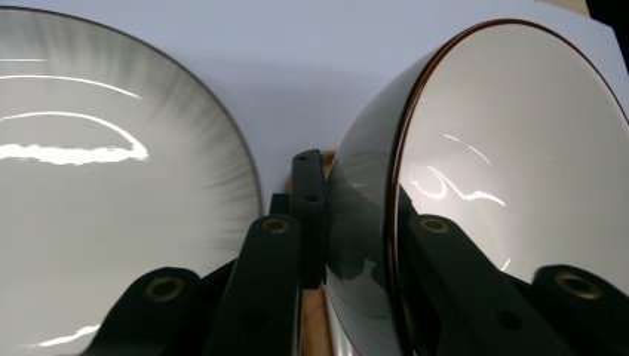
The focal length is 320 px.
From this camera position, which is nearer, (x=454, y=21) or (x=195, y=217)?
(x=195, y=217)

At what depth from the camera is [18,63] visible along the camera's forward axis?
0.154 m

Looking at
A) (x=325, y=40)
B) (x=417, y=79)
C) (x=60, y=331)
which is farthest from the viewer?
(x=325, y=40)

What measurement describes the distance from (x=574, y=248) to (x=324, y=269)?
5.51 inches

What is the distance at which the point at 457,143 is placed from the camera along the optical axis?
16.2 centimetres

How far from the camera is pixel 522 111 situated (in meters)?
0.146

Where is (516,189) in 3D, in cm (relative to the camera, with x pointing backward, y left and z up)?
(-16.6, -10.5, -0.6)

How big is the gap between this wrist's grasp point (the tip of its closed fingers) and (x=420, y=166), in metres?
0.067

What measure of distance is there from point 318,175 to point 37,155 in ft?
0.467

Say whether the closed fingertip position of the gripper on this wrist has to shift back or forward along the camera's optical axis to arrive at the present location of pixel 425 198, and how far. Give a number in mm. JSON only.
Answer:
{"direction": "forward", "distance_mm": 49}

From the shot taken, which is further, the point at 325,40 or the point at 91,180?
the point at 325,40

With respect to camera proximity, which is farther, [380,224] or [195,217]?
[195,217]

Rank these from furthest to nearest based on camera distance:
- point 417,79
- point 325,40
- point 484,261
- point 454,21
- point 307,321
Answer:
point 454,21 → point 325,40 → point 307,321 → point 417,79 → point 484,261

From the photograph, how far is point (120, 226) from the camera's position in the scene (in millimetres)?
158

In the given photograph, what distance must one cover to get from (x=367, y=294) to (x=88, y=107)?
6.57 inches

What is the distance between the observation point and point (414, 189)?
16.1cm

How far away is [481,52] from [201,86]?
0.466 feet

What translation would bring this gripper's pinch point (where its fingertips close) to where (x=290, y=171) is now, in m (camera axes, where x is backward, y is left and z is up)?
(-0.090, 0.025, 0.012)

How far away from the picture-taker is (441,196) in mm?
165

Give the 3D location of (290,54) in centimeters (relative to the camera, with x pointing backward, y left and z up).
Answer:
(-21.8, 1.7, 8.4)

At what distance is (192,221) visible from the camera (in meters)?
0.170

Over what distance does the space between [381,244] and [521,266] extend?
133 mm

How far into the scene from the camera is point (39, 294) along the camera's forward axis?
140mm

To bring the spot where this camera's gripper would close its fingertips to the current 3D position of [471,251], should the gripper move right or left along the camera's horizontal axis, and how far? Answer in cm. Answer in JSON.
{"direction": "right", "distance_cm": 2.2}

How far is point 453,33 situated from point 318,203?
28.4 centimetres

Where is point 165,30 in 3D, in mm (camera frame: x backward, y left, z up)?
(-186, 87, 86)

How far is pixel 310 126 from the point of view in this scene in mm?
215
